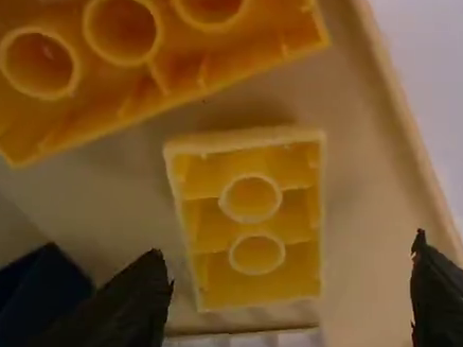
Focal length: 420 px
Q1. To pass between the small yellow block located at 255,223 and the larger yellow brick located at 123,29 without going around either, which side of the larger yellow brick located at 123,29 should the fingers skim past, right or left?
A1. right

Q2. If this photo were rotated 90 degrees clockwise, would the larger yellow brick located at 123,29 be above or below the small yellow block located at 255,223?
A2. above

